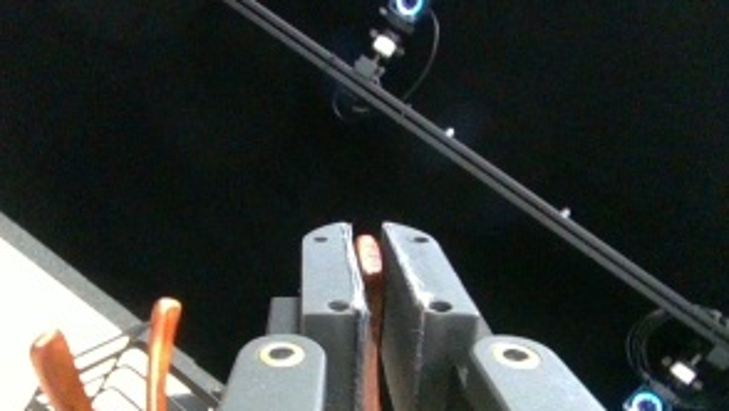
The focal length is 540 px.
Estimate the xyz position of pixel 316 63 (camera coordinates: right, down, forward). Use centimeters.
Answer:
(-10.9, -31.1, 119.1)

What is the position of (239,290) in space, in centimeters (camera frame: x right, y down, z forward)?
(-33.4, 22.7, 139.5)

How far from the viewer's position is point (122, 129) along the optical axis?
136.3 cm

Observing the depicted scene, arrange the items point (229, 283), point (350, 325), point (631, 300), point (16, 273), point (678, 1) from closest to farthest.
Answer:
point (350, 325) < point (16, 273) < point (678, 1) < point (631, 300) < point (229, 283)

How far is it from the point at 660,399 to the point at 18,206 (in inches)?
68.58

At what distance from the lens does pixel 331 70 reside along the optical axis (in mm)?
1190

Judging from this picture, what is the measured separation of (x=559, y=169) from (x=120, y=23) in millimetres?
1110

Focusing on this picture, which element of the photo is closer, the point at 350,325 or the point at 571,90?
the point at 350,325

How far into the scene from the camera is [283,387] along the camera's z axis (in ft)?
0.204

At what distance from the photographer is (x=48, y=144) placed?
139.8cm

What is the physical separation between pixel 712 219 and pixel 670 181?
0.398ft

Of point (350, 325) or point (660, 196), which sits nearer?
point (350, 325)

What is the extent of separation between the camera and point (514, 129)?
123.5cm

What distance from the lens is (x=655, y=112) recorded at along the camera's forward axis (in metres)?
1.203

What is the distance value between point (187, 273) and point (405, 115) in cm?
71.4

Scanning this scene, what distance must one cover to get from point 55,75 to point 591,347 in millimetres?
1510

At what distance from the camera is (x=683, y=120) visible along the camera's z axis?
1.200 metres

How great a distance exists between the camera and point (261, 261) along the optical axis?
1.372m

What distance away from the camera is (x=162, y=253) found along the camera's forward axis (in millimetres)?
1408

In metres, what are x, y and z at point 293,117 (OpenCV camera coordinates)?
(-0.173, -0.210, 1.297)

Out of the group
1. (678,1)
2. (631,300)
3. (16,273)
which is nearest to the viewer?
(16,273)

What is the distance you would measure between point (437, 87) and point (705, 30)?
540 mm
